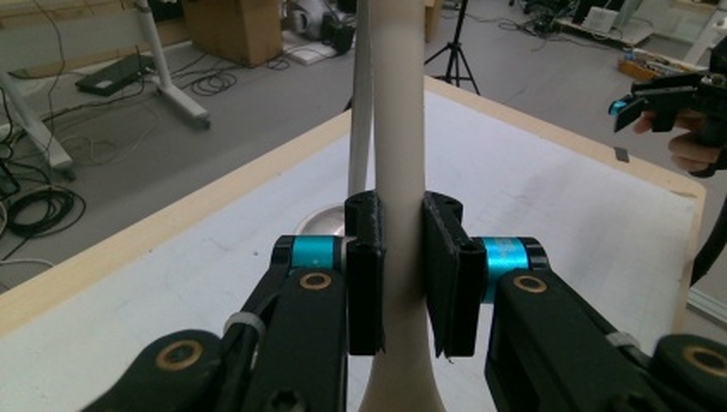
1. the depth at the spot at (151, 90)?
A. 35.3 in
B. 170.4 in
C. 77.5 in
C. 77.5 in
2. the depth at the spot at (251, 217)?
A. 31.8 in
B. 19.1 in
B. 19.1 in
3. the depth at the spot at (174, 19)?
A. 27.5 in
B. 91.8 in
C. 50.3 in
B. 91.8 in
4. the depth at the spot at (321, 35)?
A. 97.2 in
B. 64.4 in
A. 97.2 in
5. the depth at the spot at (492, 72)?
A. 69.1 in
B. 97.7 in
B. 97.7 in
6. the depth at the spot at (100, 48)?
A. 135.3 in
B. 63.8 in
B. 63.8 in
